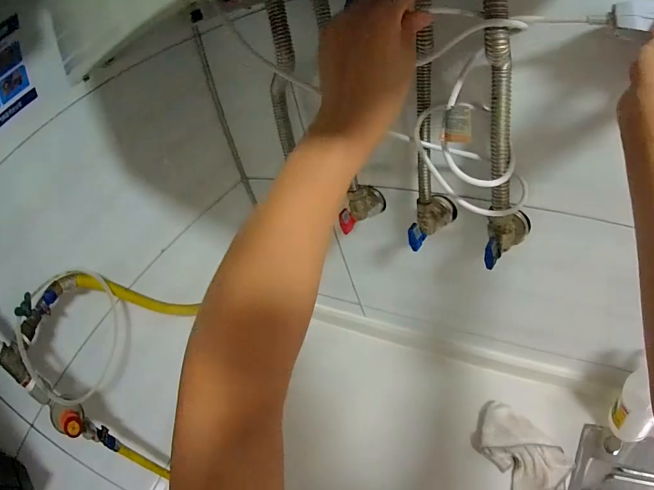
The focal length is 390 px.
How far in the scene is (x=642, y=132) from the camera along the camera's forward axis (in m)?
0.192

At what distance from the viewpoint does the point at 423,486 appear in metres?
0.588

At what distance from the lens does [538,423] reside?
645 mm

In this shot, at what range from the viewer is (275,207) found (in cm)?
25.1

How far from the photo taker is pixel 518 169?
1.353ft

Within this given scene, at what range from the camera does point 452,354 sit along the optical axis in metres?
0.701

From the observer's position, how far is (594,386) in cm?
53.8

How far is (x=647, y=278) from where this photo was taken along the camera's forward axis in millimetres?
203

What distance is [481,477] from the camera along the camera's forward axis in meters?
0.540
